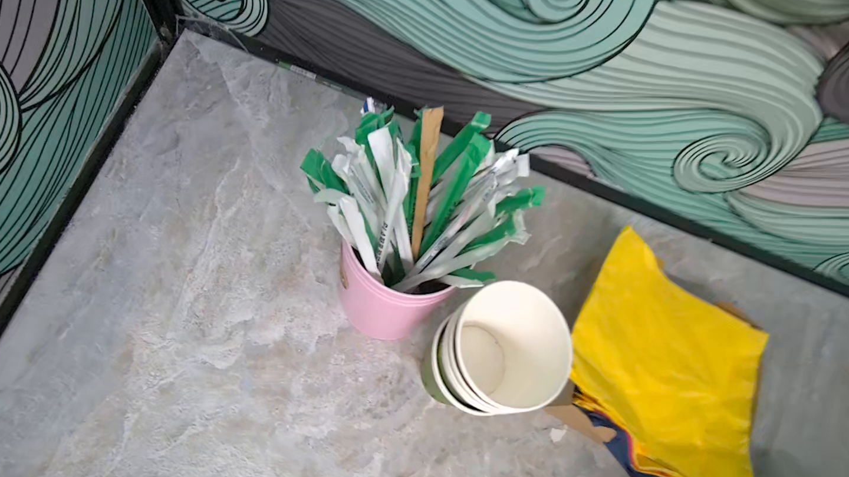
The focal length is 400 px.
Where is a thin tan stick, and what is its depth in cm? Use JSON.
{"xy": [431, 118], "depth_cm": 25.7}
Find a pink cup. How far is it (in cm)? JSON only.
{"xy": [384, 311], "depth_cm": 33.6}
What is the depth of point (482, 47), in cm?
45.2
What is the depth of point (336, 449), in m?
0.397
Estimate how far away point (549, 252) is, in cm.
50.8
